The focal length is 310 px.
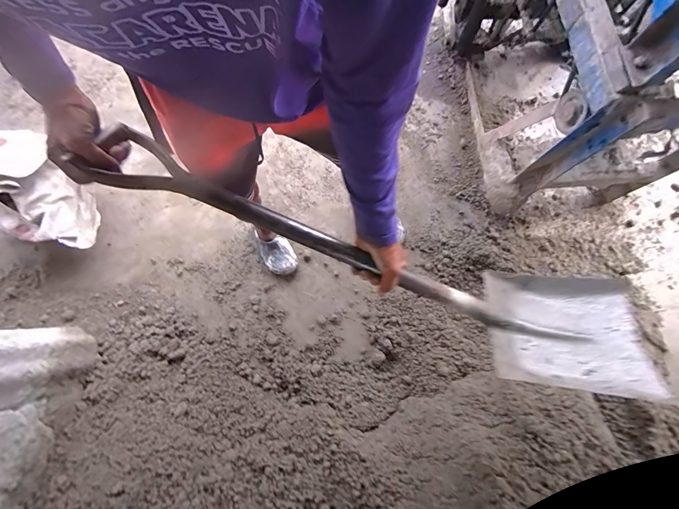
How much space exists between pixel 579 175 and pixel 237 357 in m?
1.309

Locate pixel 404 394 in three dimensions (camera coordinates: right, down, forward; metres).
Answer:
(0.218, 0.465, 1.042)

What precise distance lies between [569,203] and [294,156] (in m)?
1.158

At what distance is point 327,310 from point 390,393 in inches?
13.98

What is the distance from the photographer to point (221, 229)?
121.7 centimetres

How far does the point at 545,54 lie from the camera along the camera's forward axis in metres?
1.385

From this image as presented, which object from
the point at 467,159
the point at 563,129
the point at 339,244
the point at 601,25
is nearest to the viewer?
the point at 339,244

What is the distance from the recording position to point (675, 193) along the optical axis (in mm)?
1309

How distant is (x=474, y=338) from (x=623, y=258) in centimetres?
75.7

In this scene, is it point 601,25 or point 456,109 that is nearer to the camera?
point 601,25

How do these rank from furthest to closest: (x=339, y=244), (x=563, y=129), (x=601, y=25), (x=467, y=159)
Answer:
(x=467, y=159), (x=563, y=129), (x=601, y=25), (x=339, y=244)

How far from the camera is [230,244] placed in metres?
1.210

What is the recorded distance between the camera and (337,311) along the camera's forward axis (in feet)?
3.809

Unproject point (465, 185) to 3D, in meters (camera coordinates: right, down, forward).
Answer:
(0.522, -0.284, 1.273)

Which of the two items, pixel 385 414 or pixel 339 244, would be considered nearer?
pixel 339 244

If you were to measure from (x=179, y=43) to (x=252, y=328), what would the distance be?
976 mm

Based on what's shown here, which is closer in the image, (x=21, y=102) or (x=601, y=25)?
(x=601, y=25)

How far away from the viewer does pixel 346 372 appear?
1.097 m

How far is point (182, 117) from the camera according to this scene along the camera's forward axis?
0.524 metres

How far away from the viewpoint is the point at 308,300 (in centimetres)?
117.4

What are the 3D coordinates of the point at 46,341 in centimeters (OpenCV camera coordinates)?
(-83.7, 24.9, 90.4)

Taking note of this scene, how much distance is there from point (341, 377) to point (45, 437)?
0.814 meters

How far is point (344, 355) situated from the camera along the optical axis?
1.115 m
